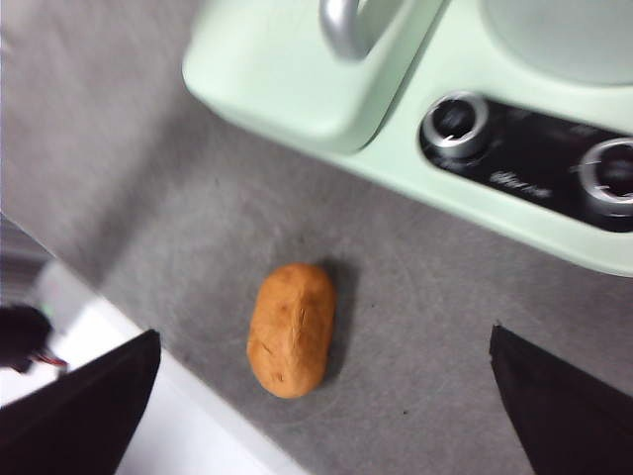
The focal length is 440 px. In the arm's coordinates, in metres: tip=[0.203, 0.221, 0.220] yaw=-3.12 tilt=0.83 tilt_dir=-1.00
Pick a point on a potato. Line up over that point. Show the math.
Potato: at (293, 316)
Spot straight below the gripper: (475, 366)
Offset right in the picture: about -0.102 m
Offset up in the picture: about 0.030 m
Picture right, in the arm's axes = (cos(yaw), sin(yaw)) = (cos(-3.12), sin(-3.12)) = (-1.000, -0.022)
Picture up, in the arm's axes = (-sin(yaw), cos(yaw)) = (0.022, -1.000)
Move = offset right * picture right + offset up * picture up = -0.102 * (-1.000, -0.022) + 0.030 * (0.022, -1.000) = (0.103, -0.028) m
Goal = tip + move = (0.203, 0.221) + (0.103, -0.028) = (0.306, 0.193) m
Distance to move = sqrt(0.103^2 + (-0.028)^2) = 0.107 m
Already lined up (within 0.02 m)? 0.107 >= 0.02, so no
